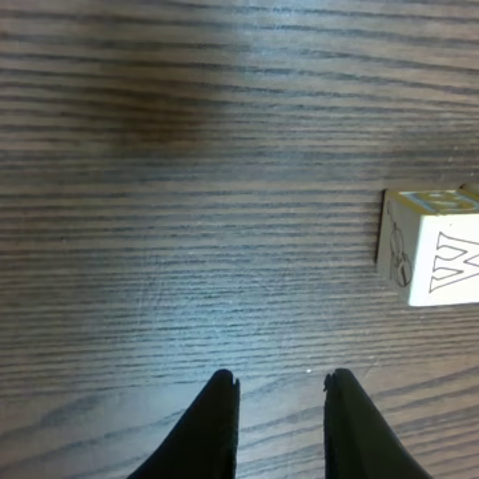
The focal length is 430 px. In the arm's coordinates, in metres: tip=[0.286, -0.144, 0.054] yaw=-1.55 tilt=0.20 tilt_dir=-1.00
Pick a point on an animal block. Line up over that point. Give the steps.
Animal block: at (443, 226)
Where the gripper would land: (244, 273)
Error right in the image ≈ 0.056 m
Error up in the image ≈ 0.025 m
Image right, in the arm's axes = (cos(yaw), sin(yaw)) = (cos(-1.55), sin(-1.55)) = (0.021, -1.000)
Image up, in the arm's axes = (-sin(yaw), cos(yaw)) = (1.000, 0.021)
Move = error right × image right + error up × image up = 0.056 × (0.021, -1.000) + 0.025 × (1.000, 0.021) = (0.026, -0.055) m
New position = tip + move = (0.286, -0.144) + (0.026, -0.055) = (0.312, -0.199) m
Distance to move = √(0.026² + (-0.055)²) = 0.061 m
Lined up before the move (within 0.02 m)? 0.061 ≥ 0.02, so no
